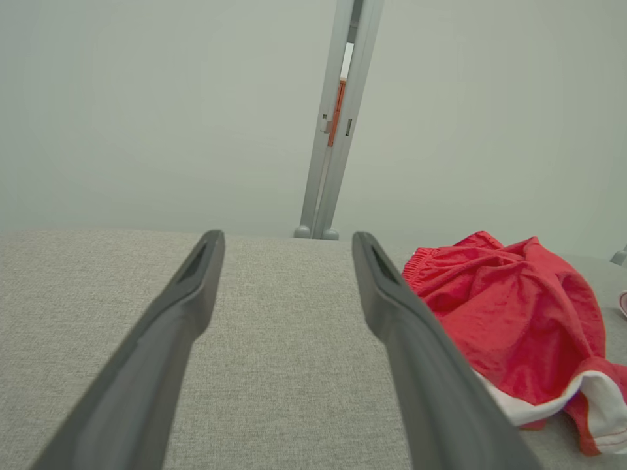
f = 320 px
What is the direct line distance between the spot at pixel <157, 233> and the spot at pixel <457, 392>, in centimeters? 42.1cm
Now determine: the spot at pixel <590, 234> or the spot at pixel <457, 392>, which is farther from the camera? The spot at pixel <590, 234>
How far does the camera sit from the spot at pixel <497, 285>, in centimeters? 27.0cm
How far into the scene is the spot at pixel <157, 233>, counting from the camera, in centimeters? 41.0cm
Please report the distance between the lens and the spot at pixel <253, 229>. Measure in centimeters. 76.2cm
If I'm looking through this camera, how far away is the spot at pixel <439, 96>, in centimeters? 69.3cm
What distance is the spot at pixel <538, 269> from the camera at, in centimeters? 25.8cm
